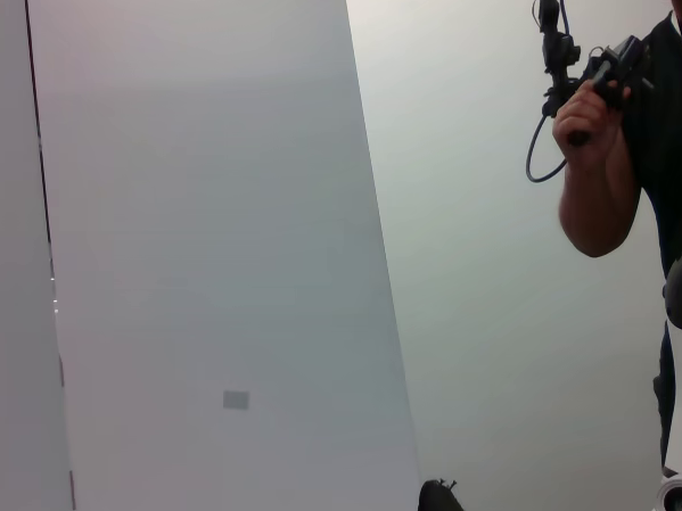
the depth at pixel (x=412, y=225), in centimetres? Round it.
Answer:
Depth: 194 cm.
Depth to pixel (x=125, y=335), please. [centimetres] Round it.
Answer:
Looks like 84 cm.
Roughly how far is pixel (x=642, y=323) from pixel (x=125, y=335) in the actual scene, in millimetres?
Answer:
They're about 1475 mm apart.
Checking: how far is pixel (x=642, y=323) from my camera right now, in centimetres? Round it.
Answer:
Estimated at 187 cm.
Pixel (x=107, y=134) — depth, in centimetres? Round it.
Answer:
Estimated at 87 cm.
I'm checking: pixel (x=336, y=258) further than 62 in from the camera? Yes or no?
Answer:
no
